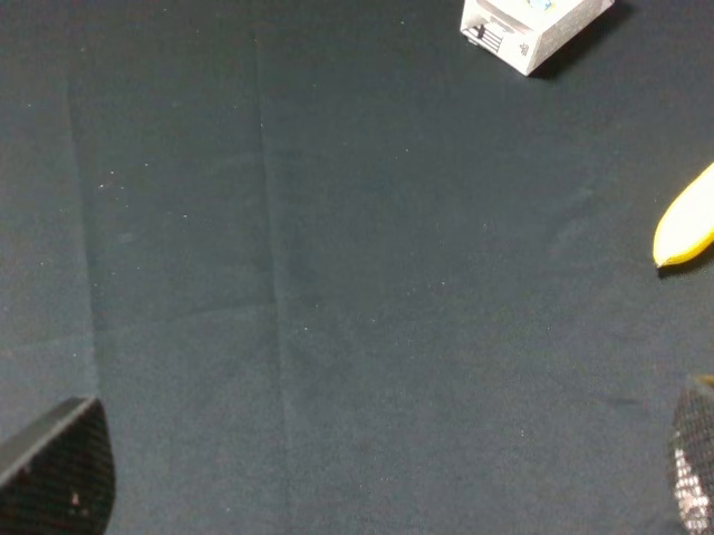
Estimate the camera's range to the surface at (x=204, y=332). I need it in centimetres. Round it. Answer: Maybe 39 cm.
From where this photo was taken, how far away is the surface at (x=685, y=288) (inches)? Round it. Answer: Roughly 16 in.
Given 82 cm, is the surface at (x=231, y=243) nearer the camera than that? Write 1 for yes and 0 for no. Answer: 1
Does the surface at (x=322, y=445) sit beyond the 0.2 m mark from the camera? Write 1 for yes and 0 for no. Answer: 1
